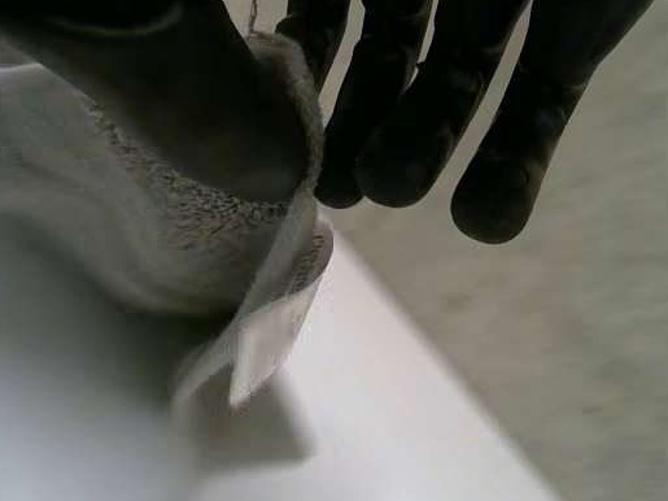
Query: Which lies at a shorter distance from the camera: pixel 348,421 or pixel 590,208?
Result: Pixel 348,421.
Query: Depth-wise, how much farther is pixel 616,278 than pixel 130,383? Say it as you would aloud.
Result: Twenty centimetres.
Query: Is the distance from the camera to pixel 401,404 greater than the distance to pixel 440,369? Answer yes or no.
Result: No.
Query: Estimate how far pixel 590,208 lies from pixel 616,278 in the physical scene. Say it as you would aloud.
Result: Nine centimetres.
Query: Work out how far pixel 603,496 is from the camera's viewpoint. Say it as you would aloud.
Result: Sixty centimetres.
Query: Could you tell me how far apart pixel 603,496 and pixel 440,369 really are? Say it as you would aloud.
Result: Twenty-three centimetres.
